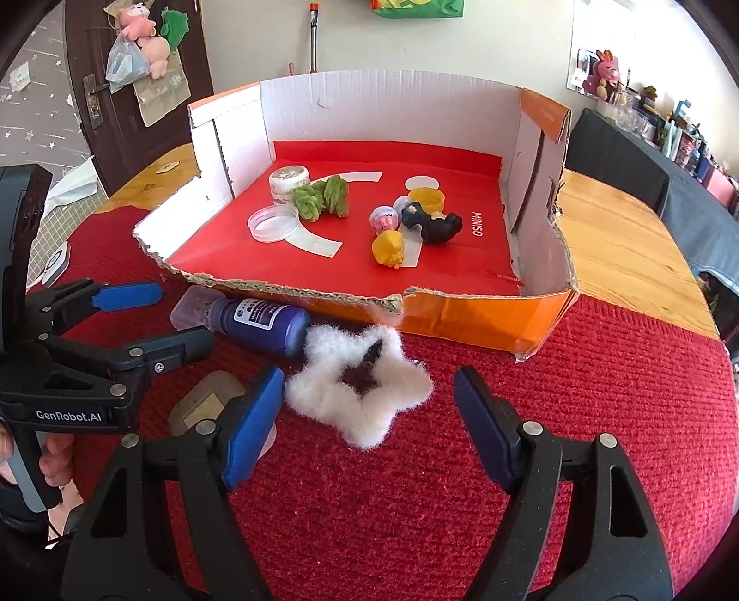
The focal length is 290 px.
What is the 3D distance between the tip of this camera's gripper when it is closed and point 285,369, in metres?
0.046

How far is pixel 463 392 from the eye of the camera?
0.091 meters

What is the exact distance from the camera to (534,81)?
2.427ft

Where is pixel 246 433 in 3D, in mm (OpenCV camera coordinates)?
(-35, 40, 71)

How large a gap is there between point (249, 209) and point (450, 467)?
251 mm

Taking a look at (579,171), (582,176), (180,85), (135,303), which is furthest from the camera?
(180,85)

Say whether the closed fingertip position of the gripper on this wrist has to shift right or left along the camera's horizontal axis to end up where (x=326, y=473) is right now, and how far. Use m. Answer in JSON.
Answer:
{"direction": "left", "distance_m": 0.019}

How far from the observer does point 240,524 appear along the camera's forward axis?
87 millimetres

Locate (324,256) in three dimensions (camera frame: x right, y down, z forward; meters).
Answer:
(-0.029, -0.026, 0.189)

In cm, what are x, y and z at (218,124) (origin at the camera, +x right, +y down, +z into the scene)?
(-14.0, -16.0, 20.5)

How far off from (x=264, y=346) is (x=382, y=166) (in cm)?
22.8

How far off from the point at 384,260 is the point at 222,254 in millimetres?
123

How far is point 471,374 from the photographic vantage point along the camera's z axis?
93 mm

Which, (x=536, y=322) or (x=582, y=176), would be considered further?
(x=582, y=176)

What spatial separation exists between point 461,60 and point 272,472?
128.3 cm

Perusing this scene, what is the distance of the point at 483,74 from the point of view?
2.646ft

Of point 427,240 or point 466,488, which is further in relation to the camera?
point 427,240

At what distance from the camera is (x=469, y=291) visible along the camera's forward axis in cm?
15.6

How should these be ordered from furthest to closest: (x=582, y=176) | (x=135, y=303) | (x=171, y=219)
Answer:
(x=582, y=176), (x=171, y=219), (x=135, y=303)

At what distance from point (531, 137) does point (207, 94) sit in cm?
172.1

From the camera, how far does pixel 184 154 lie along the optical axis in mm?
437

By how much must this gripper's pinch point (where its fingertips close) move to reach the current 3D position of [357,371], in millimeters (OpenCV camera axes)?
(-6, 0, 5)

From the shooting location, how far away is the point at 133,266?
0.679 feet

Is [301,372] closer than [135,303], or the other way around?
[301,372]

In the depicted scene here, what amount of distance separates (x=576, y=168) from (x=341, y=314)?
3.948 feet

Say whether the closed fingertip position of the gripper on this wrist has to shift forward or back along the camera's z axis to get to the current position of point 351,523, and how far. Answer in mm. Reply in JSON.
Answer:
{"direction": "back", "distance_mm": 38}

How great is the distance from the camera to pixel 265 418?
85mm
